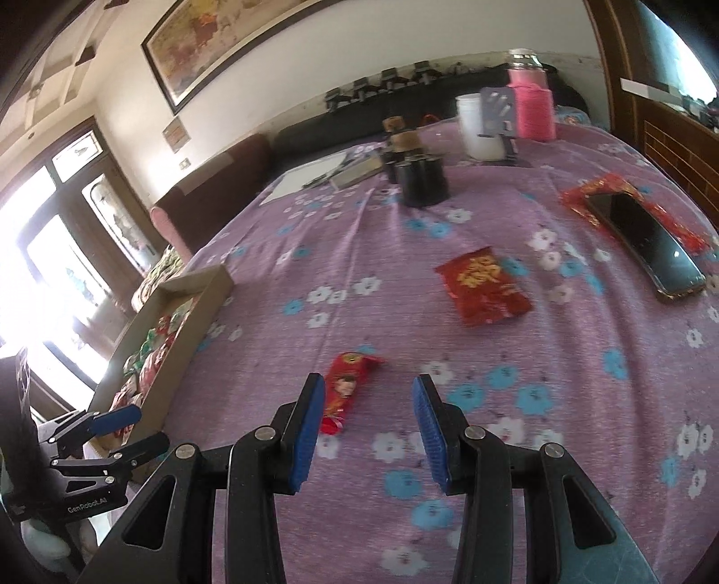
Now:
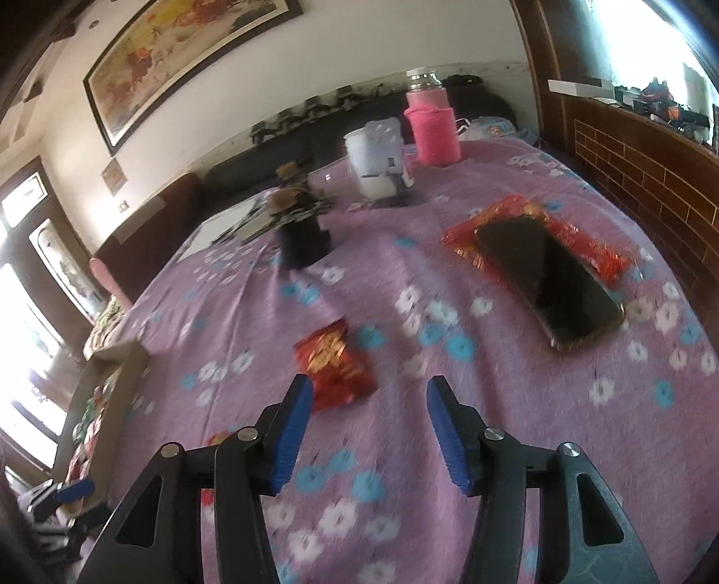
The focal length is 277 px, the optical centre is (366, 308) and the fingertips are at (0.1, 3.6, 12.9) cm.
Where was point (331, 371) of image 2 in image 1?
[491, 287]
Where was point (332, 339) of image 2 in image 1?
[486, 261]
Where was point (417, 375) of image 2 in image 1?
[562, 301]
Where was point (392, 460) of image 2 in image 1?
[554, 374]
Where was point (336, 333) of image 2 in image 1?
[487, 257]
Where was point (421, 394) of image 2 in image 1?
[570, 317]
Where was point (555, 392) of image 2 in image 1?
[664, 331]
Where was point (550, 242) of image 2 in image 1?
[647, 216]
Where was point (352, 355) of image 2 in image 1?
[506, 276]
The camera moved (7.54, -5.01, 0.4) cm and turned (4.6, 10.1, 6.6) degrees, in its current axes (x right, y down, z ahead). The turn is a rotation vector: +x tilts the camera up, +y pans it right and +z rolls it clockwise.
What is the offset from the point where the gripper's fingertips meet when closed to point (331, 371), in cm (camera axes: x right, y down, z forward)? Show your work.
Same point in image 1: (491, 287)
Lens distortion: too large to triangulate
Depth by eye ~ 18.7 cm
Right of the camera = (x - centre x) * depth / focal length = (331 - 366) * 18.7 / 277 = -2.4 cm
Down from the camera = (y - centre y) * depth / focal length = (371 - 308) * 18.7 / 277 = 4.3 cm
From the fingertips = (right, down, depth) - fingertips = (-2.4, 4.3, 18.7) - (0.1, 3.6, 12.9) = (-2.5, 0.7, 5.8) cm
Would closing now pinch that exact spot? no
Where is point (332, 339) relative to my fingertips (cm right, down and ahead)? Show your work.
Same point in image 1: (486, 261)
Lens distortion: too large to triangulate
Depth by eye ~ 20.3 cm
Right of the camera = (x - centre x) * depth / focal length = (332 - 366) * 20.3 / 277 = -2.5 cm
Down from the camera = (y - centre y) * depth / focal length = (339 - 308) * 20.3 / 277 = 2.3 cm
From the fingertips = (right, down, depth) - fingertips = (-2.5, 2.3, 20.3) - (0.1, 3.6, 12.9) = (-2.6, -1.3, 7.4) cm
Would closing now pinch that exact spot? no
